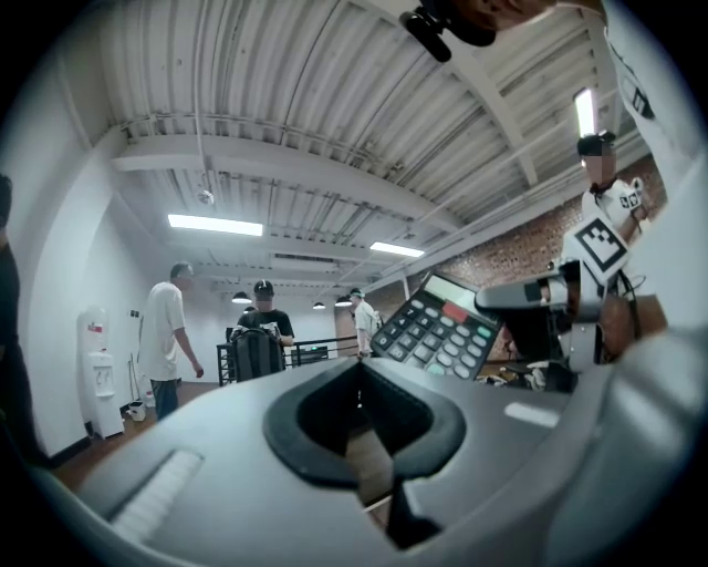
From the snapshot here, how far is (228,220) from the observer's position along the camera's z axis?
1525mm

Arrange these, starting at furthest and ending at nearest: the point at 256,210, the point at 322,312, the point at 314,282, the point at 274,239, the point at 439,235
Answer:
the point at 322,312 > the point at 314,282 > the point at 439,235 > the point at 274,239 > the point at 256,210

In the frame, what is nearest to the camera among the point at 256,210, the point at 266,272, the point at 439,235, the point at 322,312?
the point at 256,210

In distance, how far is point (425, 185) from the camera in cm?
209.3

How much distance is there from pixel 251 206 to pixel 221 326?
428.6 centimetres

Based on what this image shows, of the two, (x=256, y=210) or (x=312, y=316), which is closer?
(x=256, y=210)

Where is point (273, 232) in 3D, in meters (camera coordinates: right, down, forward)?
(-1.449, -0.851, 2.774)

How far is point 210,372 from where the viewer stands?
11.397 ft

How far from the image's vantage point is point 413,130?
131.6 cm

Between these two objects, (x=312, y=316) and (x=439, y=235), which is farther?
(x=312, y=316)

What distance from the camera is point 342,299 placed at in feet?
15.60

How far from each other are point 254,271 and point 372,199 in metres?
3.66

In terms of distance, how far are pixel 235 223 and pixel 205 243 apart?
1.39 m

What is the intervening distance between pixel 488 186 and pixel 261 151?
3.13 m

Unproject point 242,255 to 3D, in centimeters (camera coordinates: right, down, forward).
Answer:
(-254.4, -54.4, 337.4)

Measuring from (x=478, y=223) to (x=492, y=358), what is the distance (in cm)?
253.9

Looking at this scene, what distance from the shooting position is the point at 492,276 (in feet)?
8.44

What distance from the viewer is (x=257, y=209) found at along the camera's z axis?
2.17 meters

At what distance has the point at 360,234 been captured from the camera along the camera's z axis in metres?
3.23

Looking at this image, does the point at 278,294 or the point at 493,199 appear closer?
the point at 493,199

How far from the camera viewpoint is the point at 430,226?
10.169ft

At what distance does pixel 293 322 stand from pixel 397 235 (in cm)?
404.1

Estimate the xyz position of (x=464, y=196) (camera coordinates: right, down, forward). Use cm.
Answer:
(181.3, -136.1, 228.3)
